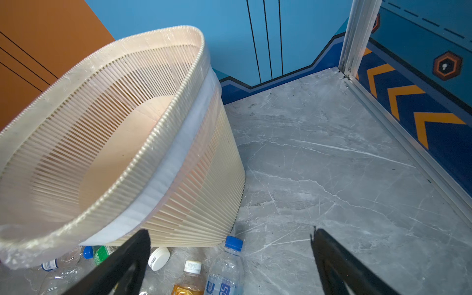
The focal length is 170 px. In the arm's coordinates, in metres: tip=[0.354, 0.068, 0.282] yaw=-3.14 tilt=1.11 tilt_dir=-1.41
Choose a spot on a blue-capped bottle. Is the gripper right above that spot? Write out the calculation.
Blue-capped bottle: pixel (227, 272)
Going straight down, the gripper lands at: (273, 258)
Gap right in the image ~ -0.074 m
Gap up in the image ~ -0.019 m
Image right, in the arm's axes = (cos(yaw), sin(yaw)) = (cos(-3.14), sin(-3.14)) = (-1.000, -0.002)
Image up, in the arm's axes = (-sin(yaw), cos(yaw)) = (0.002, -1.000)
Move = gap right * image right + gap up * image up = -0.074 * (-1.000, -0.002) + (-0.019) * (0.002, -1.000) = (0.074, 0.019) m
Goal = tip + move = (0.354, 0.068) + (0.074, 0.019) = (0.428, 0.087) m
Length of the move = sqrt(0.074**2 + 0.019**2) = 0.076 m
Lined up (within 0.02 m)? 0.076 >= 0.02, so no
